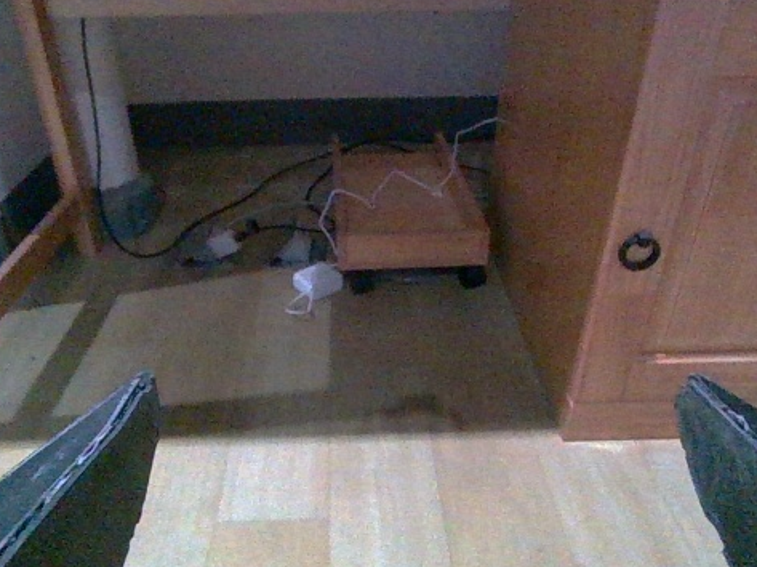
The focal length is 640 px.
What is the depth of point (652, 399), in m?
0.767
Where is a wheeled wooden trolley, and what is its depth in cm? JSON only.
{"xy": [453, 239], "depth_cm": 105.9}
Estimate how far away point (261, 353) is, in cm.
95.7
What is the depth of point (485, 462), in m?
0.781
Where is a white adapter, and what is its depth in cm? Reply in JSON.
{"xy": [316, 281], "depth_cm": 107.5}
